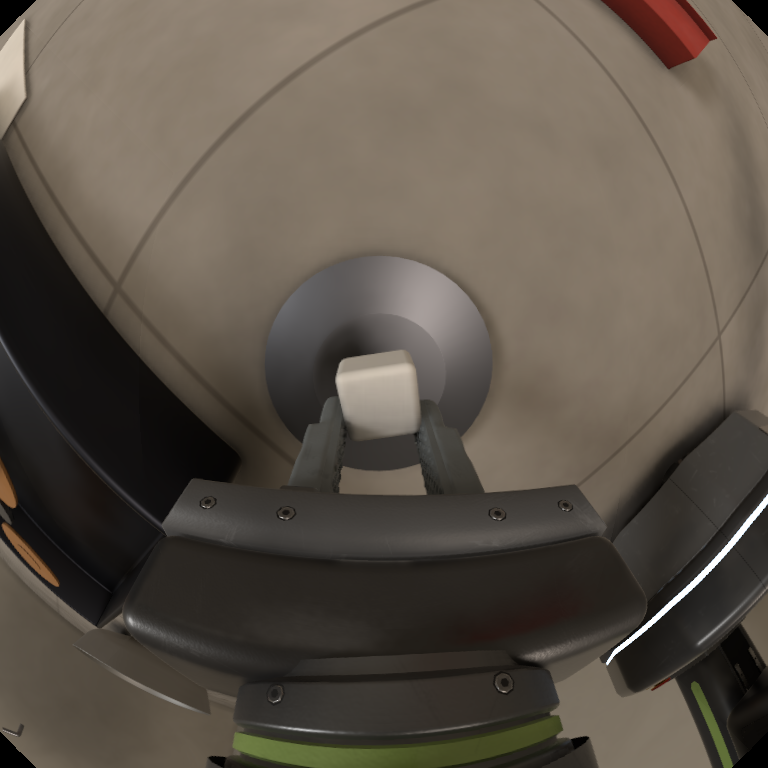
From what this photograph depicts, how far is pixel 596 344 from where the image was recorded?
0.24m

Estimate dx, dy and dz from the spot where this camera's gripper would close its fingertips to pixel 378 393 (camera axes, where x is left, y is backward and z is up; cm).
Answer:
(0.1, 3.0, 1.2)

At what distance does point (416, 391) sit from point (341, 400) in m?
0.03

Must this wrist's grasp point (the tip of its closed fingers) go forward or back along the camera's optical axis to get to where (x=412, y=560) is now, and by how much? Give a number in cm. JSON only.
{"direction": "back", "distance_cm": 10.5}

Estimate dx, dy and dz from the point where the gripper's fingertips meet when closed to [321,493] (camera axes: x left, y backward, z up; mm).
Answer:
(14, 90, -11)

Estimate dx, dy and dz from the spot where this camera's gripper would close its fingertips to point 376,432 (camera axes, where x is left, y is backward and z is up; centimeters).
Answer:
(0.2, 2.3, -0.6)

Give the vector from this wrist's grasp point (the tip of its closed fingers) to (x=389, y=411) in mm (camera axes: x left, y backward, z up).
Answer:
(-4, 27, 4)

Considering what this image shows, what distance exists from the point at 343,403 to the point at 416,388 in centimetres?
3.2

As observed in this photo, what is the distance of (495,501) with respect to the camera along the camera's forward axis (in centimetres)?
7.2

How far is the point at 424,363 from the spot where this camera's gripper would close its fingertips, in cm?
7.9

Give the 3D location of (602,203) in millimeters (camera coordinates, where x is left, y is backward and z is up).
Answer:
(-192, -195, 159)

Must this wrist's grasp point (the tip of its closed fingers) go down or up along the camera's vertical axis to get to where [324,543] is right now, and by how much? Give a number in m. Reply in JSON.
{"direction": "down", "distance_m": 0.017}

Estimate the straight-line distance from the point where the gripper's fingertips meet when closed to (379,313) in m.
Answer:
0.08

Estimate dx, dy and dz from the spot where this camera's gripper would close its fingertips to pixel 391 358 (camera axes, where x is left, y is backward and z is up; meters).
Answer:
(-0.005, 0.024, 0.028)

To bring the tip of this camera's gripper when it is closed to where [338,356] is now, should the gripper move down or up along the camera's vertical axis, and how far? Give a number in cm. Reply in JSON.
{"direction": "up", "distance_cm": 3.6}

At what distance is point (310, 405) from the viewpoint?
239 mm

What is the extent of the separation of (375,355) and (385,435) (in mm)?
38

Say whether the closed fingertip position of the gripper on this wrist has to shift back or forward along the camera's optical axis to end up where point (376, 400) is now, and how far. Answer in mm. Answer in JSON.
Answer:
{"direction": "back", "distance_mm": 29}

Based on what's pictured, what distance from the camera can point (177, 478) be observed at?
0.19m

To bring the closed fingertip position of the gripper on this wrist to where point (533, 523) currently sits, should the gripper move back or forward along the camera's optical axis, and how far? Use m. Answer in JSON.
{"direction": "back", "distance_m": 0.099}
